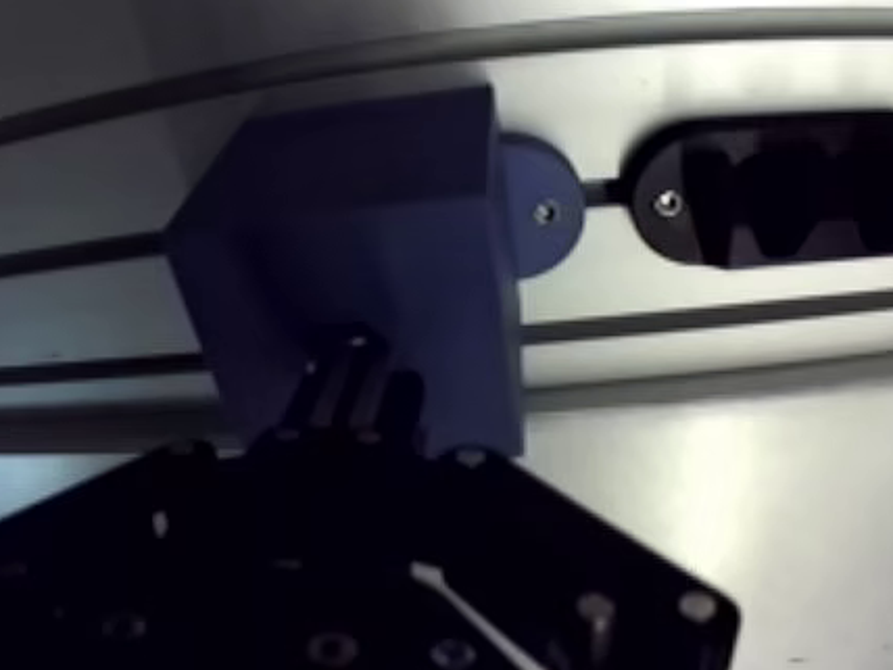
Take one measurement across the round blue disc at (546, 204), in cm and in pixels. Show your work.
Physical size ≈ 3.9 cm
Opposite edges: (537, 138), (555, 266)
Size in the image = √((555 − 537)² + (266 − 138)²) = 129 px
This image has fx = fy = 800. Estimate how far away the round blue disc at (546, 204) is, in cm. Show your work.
Depth = focal length × physical size ÷ size in the image = 800 × 3.9 ÷ 129 = 24.2 cm
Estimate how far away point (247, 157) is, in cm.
19.7
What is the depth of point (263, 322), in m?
0.179
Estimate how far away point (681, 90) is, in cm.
21.9
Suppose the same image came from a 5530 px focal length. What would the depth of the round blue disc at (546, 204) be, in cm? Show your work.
Depth = focal length × physical size ÷ size in the image = 5530 × 3.9 ÷ 129 = 167.2 cm
